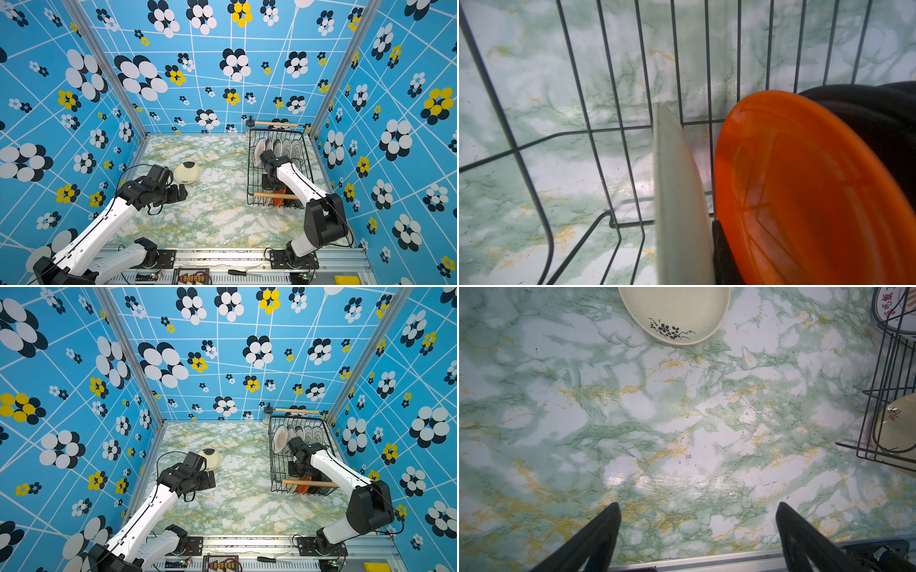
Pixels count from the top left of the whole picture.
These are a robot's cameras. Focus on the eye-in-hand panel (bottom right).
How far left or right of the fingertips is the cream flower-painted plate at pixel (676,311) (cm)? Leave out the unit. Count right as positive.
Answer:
-2.7
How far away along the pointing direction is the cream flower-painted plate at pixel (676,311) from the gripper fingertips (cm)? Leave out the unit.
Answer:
21.0
